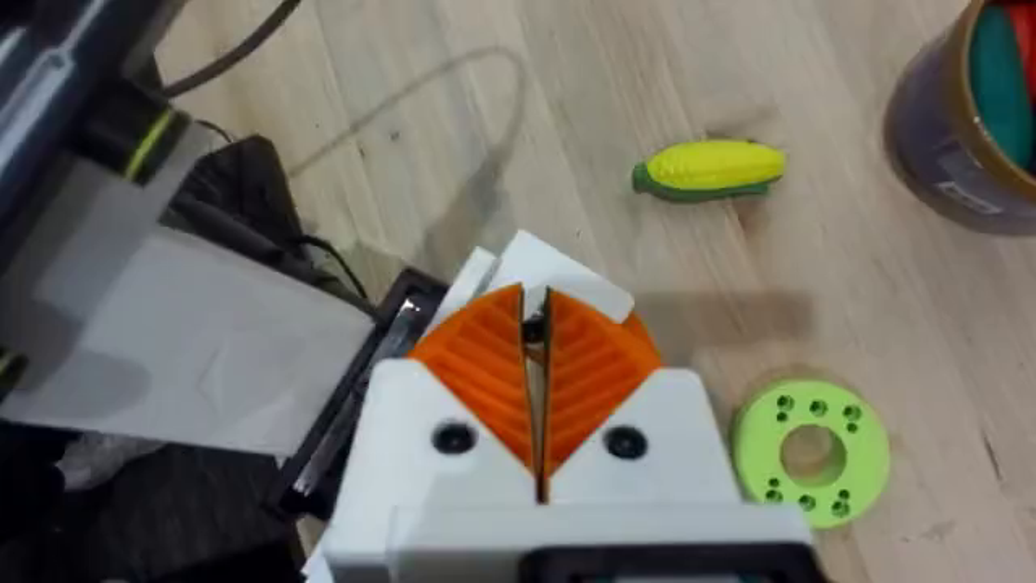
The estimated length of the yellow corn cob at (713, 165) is 8.9 centimetres.
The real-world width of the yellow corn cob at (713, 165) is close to 3.6 centimetres.
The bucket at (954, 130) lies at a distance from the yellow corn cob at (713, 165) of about 11.6 centimetres.
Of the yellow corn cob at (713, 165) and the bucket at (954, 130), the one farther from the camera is the yellow corn cob.
